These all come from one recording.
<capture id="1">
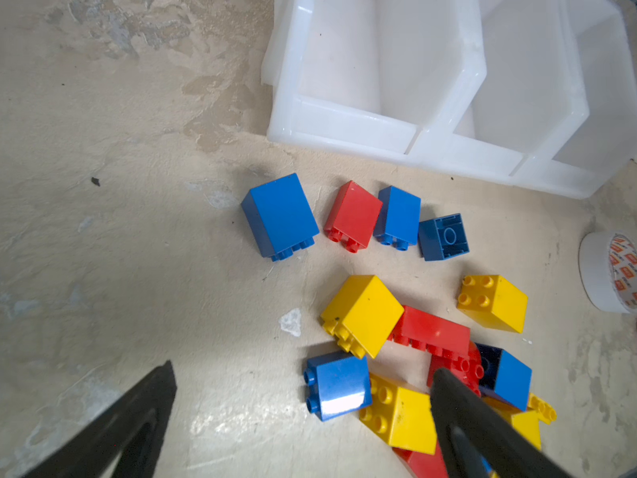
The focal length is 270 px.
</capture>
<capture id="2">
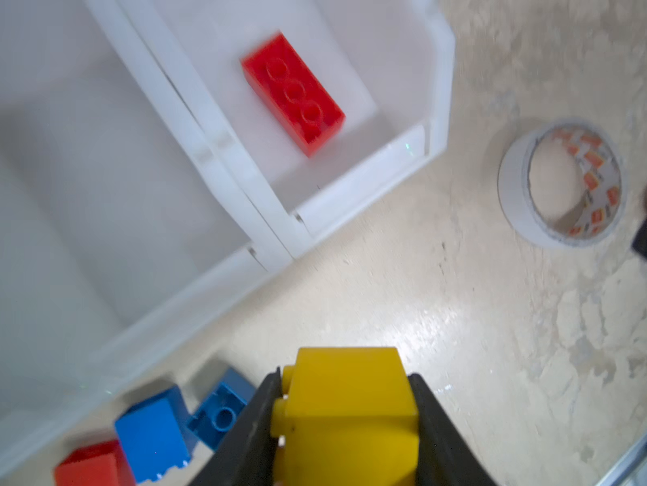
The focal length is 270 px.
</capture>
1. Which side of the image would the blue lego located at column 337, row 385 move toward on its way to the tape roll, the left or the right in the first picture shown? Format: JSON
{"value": "right"}
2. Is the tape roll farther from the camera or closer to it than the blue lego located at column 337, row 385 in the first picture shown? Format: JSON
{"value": "farther"}
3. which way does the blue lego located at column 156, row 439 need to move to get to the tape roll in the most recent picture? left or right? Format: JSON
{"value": "right"}
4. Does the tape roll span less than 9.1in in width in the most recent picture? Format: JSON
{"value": true}
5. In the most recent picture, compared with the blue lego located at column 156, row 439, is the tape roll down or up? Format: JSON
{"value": "up"}
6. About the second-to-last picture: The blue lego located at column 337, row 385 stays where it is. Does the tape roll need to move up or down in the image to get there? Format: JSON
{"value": "down"}
